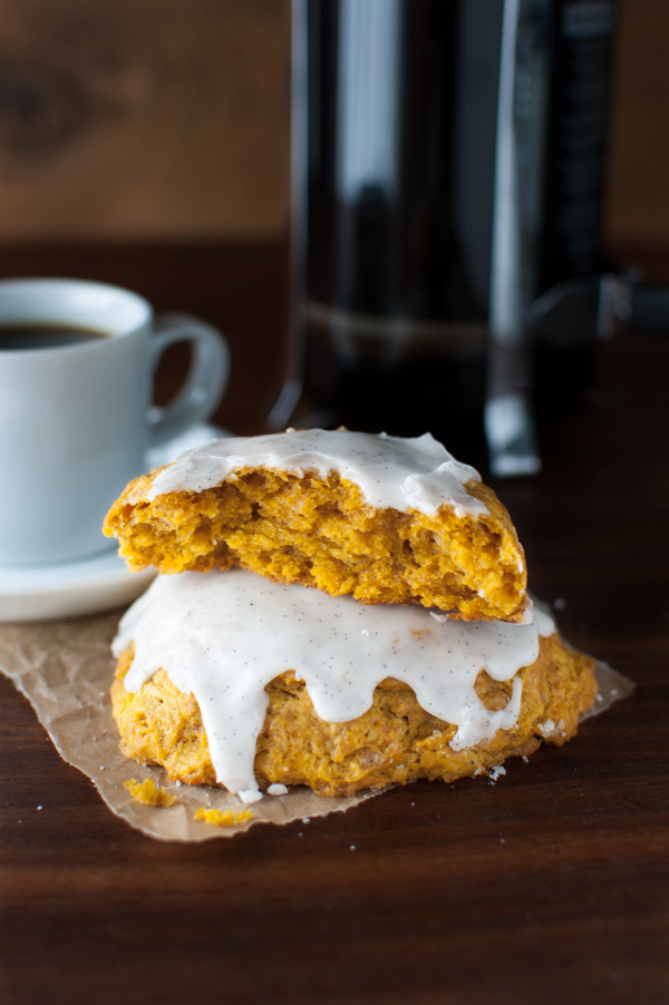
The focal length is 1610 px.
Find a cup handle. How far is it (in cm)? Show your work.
Location: (196, 377)
Edges: (176, 436), (199, 319)
Size in pixels = sqrt((199 - 176)**2 + (436 - 319)**2) = 119 px
Real size ~ 3.1 cm
Distance from the camera = focal length * real size / size in pixels = 1610 * 3.1 / 119 = 41.9 cm
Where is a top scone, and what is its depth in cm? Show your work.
Location: (331, 519)
Edges: (120, 496), (522, 549)
Size in pixels = sqrt((522 - 120)**2 + (549 - 496)**2) = 405 px
Real size ~ 7.7 cm
Distance from the camera = focal length * real size / size in pixels = 1610 * 7.7 / 405 = 30.6 cm
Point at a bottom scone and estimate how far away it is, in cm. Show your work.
Location: (292, 702)
Edges: (115, 679), (590, 702)
Size in pixels = sqrt((590 - 115)**2 + (702 - 679)**2) = 476 px
Real size ~ 9.0 cm
Distance from the camera = focal length * real size / size in pixels = 1610 * 9.0 / 476 = 30.4 cm
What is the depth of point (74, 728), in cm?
31.7
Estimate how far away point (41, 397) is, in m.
0.35
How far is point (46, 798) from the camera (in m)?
0.30
